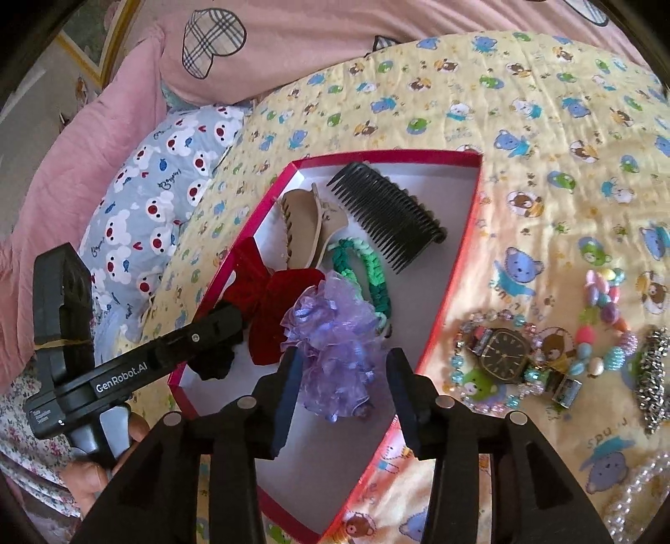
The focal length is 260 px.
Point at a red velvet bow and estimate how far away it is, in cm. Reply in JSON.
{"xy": [264, 295], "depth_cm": 20.9}
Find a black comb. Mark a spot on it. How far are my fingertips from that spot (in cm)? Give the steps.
Where the fingertips would meet: pixel (342, 357), depth ≈ 12.9 cm
Black comb: pixel (398, 223), depth ≈ 18.7 cm
Ahead = object depth - fingertip depth = 18.7 - 12.9 = 5.8 cm
Right of the fingertips ≈ 4.3 cm
Down from the fingertips ≈ -8.4 cm
Distance = √(ahead² + right² + down²) = √(5.8² + 4.3² + (-8.4)²) = 11.1 cm
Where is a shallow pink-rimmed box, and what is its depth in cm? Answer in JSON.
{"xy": [305, 486], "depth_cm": 13.4}
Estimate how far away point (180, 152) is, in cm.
40.6
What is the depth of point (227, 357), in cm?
19.8
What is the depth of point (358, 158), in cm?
22.7
